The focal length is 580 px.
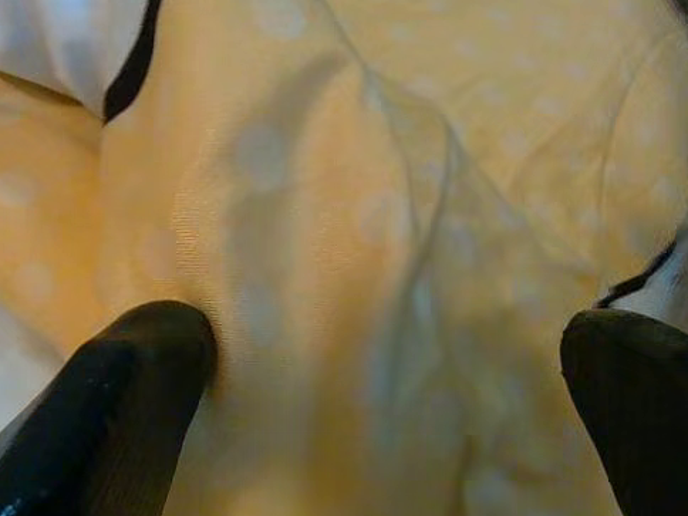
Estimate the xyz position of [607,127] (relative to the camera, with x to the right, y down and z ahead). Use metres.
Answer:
(0.111, -0.055, 0.243)

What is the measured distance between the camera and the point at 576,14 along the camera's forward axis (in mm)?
277

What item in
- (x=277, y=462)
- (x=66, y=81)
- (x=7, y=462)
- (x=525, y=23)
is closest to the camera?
(x=7, y=462)

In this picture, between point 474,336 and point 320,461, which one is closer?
point 320,461

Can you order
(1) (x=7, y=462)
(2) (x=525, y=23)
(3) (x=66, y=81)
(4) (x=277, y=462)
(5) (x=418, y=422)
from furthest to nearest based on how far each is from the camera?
(2) (x=525, y=23), (3) (x=66, y=81), (5) (x=418, y=422), (4) (x=277, y=462), (1) (x=7, y=462)

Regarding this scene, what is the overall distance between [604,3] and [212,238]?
0.905 feet

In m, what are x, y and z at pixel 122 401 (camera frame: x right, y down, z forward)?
(-0.027, 0.017, 0.068)

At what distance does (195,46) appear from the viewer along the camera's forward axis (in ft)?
0.38

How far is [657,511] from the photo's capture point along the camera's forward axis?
75mm

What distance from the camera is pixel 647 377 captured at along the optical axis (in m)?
0.08

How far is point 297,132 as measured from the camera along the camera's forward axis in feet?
0.36

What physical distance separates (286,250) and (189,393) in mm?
29

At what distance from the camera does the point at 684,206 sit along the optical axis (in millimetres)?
253

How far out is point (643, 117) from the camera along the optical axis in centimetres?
25.3

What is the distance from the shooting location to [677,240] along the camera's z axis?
0.806 ft

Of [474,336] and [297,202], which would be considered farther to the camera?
[474,336]

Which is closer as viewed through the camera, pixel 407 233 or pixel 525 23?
pixel 407 233

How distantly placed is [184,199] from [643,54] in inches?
10.21

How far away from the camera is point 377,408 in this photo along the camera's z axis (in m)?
0.10

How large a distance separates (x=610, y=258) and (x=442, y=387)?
12.7 centimetres

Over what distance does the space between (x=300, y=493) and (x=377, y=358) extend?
2.7 centimetres

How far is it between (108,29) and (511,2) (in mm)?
201

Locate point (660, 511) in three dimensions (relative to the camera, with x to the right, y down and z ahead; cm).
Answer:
(4.2, 3.4, 7.4)
